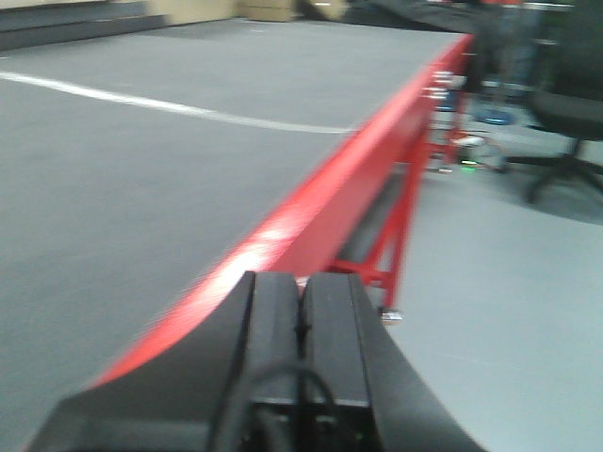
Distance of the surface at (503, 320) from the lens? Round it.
It's 1.71 m away.
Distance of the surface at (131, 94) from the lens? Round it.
It's 0.78 m away.
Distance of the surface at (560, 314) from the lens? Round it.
It's 1.75 m away.
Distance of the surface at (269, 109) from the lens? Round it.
It's 0.72 m away.
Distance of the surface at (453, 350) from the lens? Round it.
It's 1.57 m away.
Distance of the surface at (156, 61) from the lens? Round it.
It's 1.02 m away.
